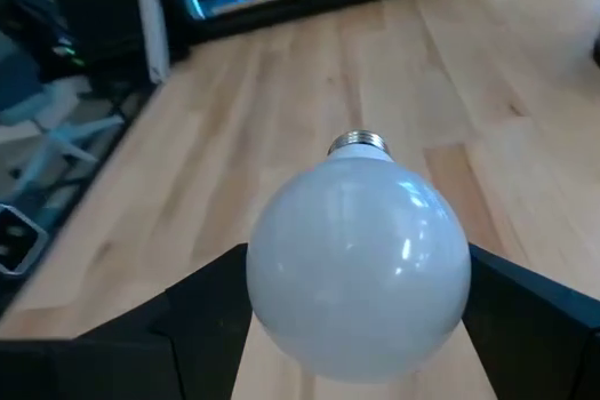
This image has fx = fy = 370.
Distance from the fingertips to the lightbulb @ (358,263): 2.9 cm.
